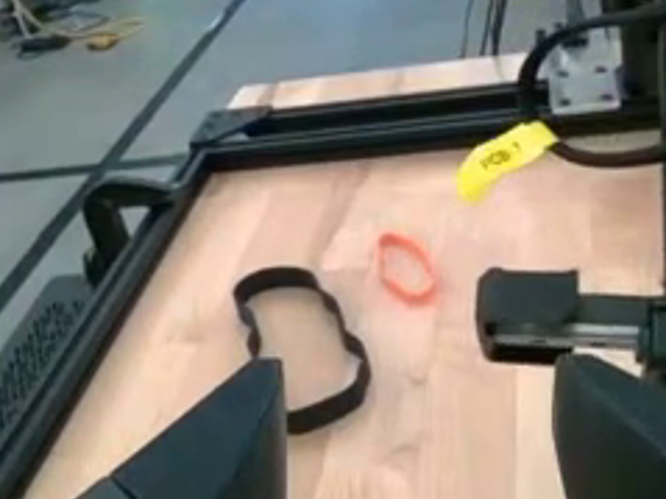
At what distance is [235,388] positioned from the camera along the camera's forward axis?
0.313 feet

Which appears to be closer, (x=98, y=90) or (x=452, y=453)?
(x=452, y=453)

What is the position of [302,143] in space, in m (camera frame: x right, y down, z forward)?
(-0.024, -0.083, 0.707)

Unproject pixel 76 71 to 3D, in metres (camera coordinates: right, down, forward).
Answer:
(-1.039, -0.725, 3.639)

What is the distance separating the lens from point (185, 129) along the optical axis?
115.39 inches

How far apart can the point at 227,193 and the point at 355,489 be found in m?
0.329

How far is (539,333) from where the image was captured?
0.942ft

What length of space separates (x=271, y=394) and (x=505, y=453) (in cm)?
34.7

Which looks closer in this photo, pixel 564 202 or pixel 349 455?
pixel 349 455

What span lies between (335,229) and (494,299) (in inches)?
13.20

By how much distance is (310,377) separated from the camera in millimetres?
494

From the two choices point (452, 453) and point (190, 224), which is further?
point (190, 224)

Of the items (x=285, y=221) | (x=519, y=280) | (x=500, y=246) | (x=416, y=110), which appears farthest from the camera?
(x=416, y=110)

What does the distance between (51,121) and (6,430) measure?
2.942 m

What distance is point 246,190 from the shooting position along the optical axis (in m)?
0.690

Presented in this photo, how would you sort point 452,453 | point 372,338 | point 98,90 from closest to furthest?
point 452,453 → point 372,338 → point 98,90

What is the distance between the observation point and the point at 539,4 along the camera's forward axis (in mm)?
3256

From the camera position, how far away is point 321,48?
10.765 ft

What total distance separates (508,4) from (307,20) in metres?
0.796

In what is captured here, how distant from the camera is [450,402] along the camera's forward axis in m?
0.455

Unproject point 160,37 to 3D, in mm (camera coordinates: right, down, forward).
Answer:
(-730, -897, 3796)

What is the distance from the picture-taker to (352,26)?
341.7 centimetres

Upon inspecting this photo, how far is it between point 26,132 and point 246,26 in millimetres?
1001
